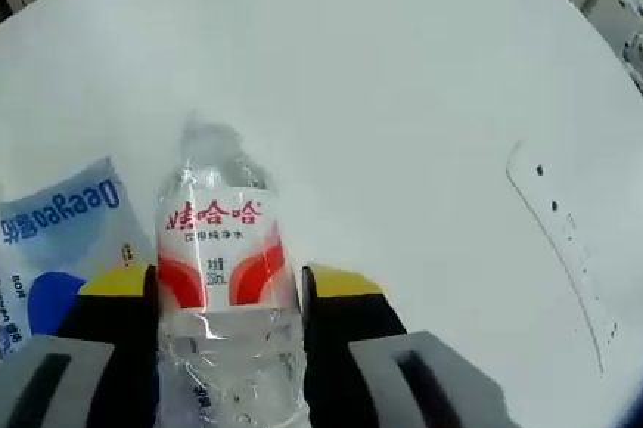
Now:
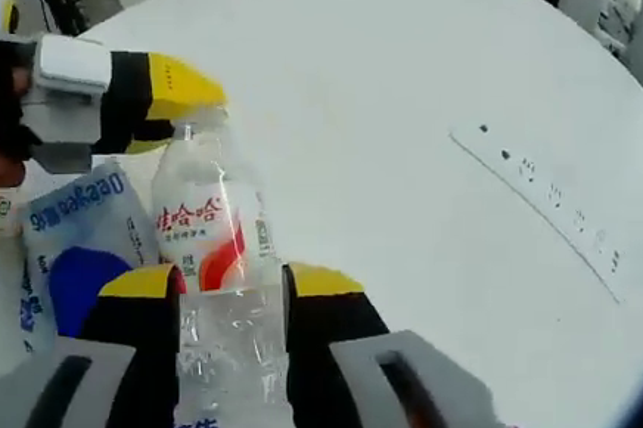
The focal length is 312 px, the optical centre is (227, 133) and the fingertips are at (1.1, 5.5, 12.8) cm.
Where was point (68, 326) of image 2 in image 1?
[47, 327]
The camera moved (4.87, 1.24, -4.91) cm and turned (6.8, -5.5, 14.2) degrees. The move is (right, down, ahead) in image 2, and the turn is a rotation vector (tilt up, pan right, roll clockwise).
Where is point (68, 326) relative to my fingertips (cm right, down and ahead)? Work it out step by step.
In image 1: (47, 327)
Lens distortion: too large to triangulate
Estimated depth ≈ 16.1 cm
Right of the camera ≈ -10.8 cm
Down from the camera ≈ 13.1 cm
Offset = (right, down, depth) - fingertips = (-10.8, 13.1, 16.1) - (1.1, 5.5, 12.8) = (-11.9, 7.6, 3.3) cm
Between the fingers? no
